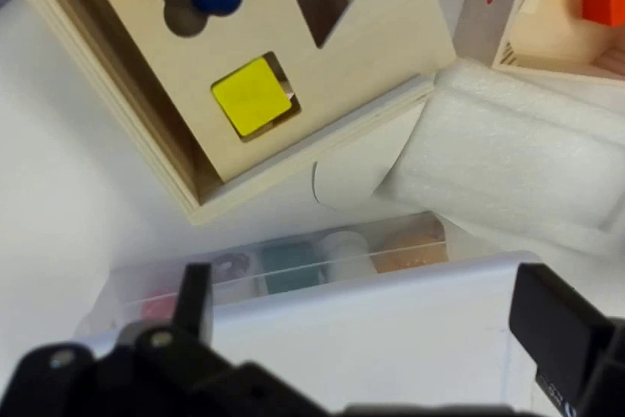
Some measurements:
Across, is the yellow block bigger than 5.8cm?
no
